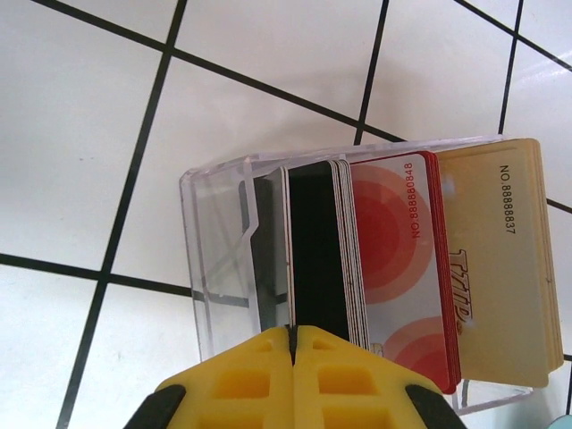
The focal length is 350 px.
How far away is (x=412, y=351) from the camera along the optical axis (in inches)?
5.00

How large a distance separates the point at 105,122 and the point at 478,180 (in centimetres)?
14.7

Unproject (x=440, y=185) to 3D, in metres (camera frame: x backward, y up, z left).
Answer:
(-0.125, 0.012, -0.055)

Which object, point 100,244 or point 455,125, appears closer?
point 100,244

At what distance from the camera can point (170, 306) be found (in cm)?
15.0

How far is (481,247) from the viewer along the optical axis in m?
0.128

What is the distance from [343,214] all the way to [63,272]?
112 mm

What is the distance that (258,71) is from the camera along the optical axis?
167mm

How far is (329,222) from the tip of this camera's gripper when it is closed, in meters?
0.035

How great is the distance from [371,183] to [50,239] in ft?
0.403

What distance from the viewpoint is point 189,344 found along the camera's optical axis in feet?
0.498

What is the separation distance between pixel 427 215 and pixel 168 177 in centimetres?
10.5

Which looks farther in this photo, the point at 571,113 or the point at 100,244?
the point at 571,113

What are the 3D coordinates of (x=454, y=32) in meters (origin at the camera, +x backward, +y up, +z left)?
(-0.212, 0.113, -0.102)

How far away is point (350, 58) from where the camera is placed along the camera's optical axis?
0.185 m

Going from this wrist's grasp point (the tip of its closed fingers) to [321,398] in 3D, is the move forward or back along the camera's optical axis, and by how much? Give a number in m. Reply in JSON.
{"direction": "back", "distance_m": 0.034}

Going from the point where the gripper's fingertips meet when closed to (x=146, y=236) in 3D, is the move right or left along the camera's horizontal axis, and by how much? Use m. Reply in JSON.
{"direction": "left", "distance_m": 0.060}

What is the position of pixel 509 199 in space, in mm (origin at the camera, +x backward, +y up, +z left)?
(-125, 7, -80)

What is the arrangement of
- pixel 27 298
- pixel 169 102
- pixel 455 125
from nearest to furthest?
pixel 27 298, pixel 169 102, pixel 455 125

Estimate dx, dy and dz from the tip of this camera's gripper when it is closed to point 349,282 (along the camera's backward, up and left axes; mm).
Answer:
(-4, 17, -16)

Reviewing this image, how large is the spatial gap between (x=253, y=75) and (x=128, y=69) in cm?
5.4

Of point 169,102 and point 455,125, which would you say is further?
point 455,125

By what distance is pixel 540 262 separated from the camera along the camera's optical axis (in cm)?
12.4

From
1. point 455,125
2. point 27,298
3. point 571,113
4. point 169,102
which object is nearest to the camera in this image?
point 27,298

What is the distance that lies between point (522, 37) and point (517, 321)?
0.675 feet

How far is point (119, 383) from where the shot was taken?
0.465 ft

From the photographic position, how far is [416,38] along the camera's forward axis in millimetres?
201
